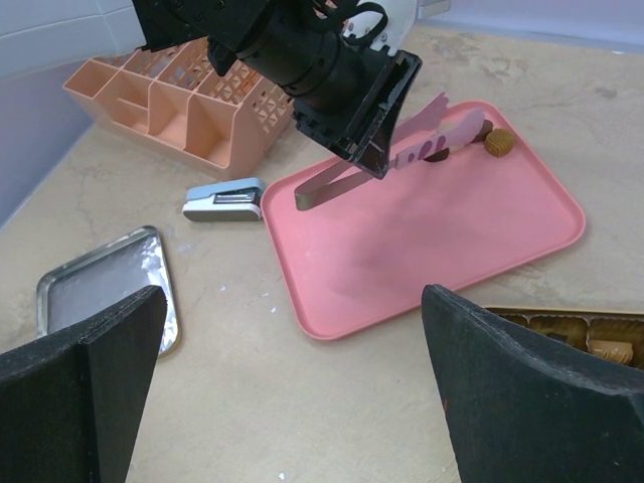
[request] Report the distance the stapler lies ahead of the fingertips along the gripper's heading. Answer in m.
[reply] 0.304 m.
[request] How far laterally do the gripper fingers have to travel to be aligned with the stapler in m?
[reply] Roughly 0.092 m left.
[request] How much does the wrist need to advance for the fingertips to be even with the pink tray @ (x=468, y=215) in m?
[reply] 0.240 m ahead.
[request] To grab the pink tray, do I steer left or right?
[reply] Hmm, right.
